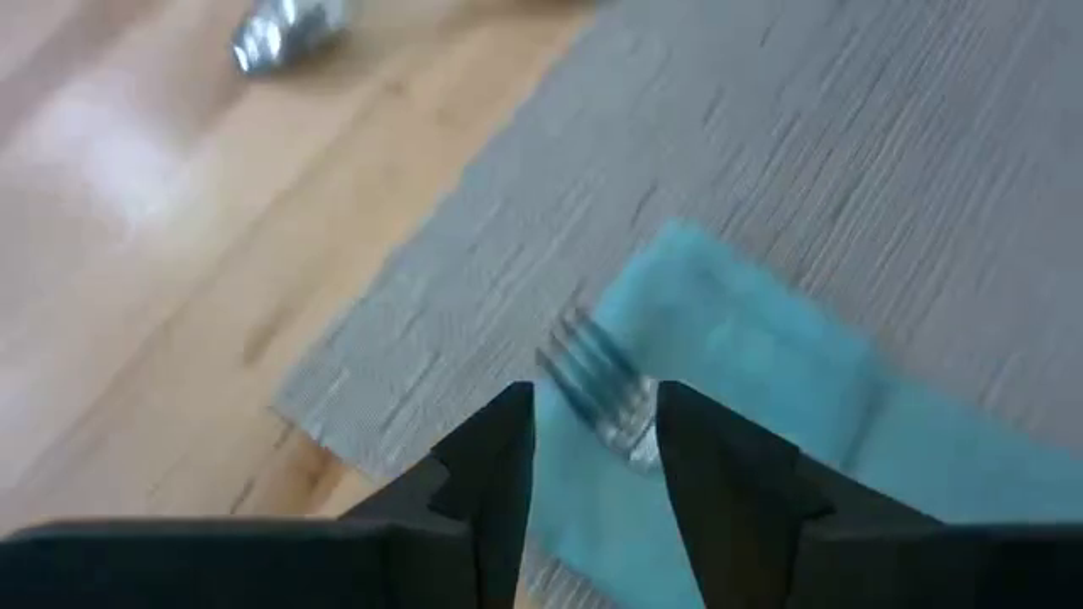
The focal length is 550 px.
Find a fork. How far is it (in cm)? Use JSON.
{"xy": [596, 381], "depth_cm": 20.0}
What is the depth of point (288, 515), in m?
0.192
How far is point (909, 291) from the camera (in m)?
0.221
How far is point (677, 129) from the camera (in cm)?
23.9
